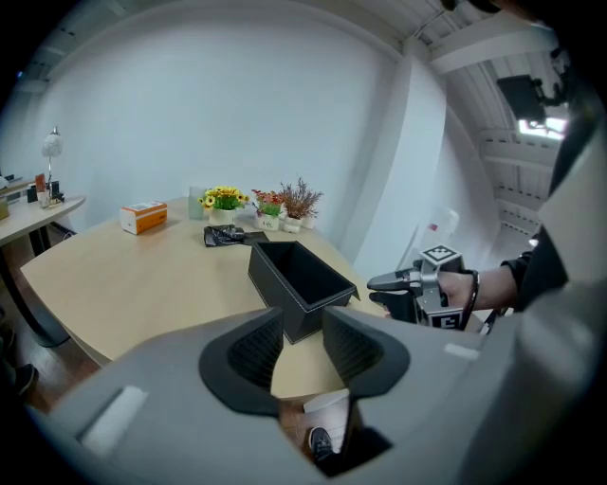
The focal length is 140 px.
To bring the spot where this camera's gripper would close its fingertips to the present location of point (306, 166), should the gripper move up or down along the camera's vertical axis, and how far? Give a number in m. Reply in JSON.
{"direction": "up", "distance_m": 0.582}

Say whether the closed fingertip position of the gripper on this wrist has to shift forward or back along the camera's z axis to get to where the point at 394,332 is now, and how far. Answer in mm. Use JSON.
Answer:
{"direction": "back", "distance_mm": 49}

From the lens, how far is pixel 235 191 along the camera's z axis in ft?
1.781

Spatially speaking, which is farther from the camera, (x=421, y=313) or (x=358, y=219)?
(x=358, y=219)

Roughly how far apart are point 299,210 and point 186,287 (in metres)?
0.593

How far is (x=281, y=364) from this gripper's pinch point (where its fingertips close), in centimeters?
14.7

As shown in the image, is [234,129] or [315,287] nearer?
[315,287]

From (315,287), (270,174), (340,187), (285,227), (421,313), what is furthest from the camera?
(340,187)

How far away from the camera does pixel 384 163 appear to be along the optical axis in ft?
2.925

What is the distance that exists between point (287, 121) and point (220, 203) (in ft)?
2.453

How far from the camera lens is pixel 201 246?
1.238 ft

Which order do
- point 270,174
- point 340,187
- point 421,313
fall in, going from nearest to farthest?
1. point 421,313
2. point 270,174
3. point 340,187

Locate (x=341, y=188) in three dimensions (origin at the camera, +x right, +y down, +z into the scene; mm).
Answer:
(304, -412, 1068)

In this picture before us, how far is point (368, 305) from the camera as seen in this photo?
359 mm

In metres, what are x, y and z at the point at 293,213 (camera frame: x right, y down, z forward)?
(-0.050, -0.138, 0.732)

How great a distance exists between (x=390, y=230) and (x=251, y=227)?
98.3 cm

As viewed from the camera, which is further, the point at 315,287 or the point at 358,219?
the point at 358,219

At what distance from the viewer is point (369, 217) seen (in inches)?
38.57

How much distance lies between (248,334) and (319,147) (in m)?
1.120

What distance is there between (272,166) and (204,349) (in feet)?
3.401

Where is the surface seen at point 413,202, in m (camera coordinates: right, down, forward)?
(0.885, -0.305, 0.958)

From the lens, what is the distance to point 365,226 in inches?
39.49

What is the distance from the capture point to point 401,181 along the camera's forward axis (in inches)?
34.63

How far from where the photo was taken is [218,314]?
0.693 feet

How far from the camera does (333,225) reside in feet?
3.865

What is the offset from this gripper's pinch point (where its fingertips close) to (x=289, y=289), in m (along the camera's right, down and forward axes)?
(-0.028, 0.021, 0.098)

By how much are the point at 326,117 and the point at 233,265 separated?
111.9cm
